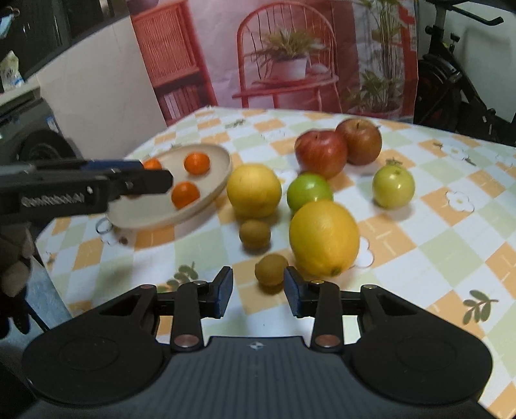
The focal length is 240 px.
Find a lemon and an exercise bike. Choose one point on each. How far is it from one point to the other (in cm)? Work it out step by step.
Lemon: pixel (323, 231), depth ≈ 16.3 cm
Exercise bike: pixel (445, 85), depth ≈ 79.1 cm
Offset in the image plane ≈ 110.6 cm
Depth offset = 79.1 − 16.3 = 62.8 cm
Total distance = √(offset in the image plane² + depth offset²) = √(110.6² + 62.8²) = 127.2 cm
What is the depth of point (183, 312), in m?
0.07
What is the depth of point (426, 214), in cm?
21.2
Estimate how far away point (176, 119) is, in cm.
83.1
